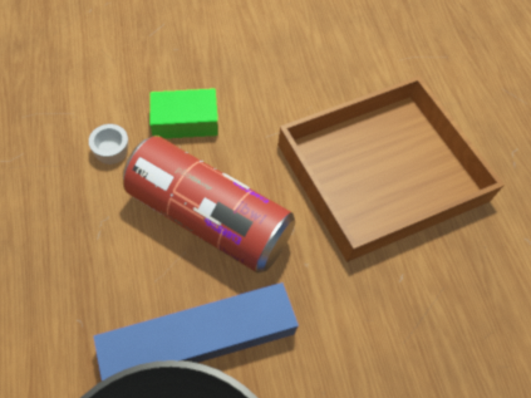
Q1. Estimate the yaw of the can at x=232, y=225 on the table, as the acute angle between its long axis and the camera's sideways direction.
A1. ~32°

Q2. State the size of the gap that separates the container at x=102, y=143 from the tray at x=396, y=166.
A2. ~5 in

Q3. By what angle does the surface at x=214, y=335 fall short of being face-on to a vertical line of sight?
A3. ~0°

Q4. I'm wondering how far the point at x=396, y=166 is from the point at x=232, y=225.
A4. ~7 in

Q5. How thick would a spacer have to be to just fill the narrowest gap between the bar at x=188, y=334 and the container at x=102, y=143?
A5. ~6 in

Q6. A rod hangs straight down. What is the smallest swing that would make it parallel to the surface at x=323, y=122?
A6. ~2°

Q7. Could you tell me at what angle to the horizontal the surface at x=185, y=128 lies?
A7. ~89°

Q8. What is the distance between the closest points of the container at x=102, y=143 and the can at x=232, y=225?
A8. ~1 in

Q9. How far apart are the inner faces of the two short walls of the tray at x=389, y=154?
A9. ~5 in

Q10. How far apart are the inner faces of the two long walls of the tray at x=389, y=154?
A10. ~5 in

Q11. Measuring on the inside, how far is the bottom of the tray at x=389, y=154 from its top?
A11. ~1 in

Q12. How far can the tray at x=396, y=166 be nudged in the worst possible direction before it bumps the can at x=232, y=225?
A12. ~1 in

